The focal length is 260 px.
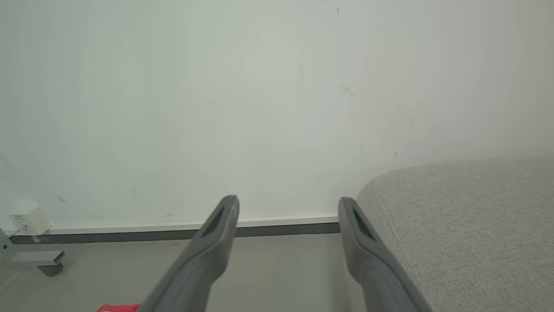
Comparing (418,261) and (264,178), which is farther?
(264,178)

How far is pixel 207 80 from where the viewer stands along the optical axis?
0.63 metres

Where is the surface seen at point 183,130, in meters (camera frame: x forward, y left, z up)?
(0.687, 0.245, 0.066)

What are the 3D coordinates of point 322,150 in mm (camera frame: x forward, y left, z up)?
(672, -121, 14)

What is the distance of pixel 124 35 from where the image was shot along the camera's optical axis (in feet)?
2.00

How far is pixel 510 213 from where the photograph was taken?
0.26 m

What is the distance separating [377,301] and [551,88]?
0.81 meters

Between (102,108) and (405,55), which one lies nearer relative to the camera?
(405,55)

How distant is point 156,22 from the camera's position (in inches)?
23.29

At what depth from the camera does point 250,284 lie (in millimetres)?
637

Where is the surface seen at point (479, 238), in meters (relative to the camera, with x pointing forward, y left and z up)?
(0.240, -0.212, -0.085)

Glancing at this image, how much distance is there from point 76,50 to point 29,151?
1.216 ft

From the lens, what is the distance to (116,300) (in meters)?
0.62

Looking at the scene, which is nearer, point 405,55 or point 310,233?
point 405,55

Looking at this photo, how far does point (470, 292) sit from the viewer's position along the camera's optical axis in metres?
0.20

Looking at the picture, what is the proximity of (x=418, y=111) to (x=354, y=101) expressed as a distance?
0.16 metres

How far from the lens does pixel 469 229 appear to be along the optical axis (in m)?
0.26

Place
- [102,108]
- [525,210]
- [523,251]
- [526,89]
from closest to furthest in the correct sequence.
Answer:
[523,251], [525,210], [526,89], [102,108]

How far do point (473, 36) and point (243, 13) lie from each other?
1.612ft

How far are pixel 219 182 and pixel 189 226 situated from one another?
19.8 cm

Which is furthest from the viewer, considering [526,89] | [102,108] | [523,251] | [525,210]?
[102,108]

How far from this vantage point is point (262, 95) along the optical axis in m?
0.63

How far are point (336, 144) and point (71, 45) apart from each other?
67.4 centimetres
